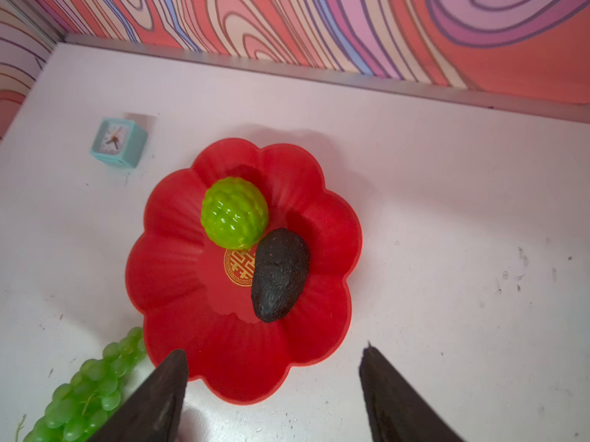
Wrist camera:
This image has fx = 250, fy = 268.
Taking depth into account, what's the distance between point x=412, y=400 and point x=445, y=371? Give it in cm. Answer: 23.4 cm.
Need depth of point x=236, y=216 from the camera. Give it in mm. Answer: 256 mm.
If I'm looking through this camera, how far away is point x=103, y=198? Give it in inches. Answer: 14.1 in.
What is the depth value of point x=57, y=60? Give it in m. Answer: 0.461 m.
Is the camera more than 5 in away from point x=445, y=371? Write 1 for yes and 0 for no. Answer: 1
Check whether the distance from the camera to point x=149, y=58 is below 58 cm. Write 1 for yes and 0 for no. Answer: 1
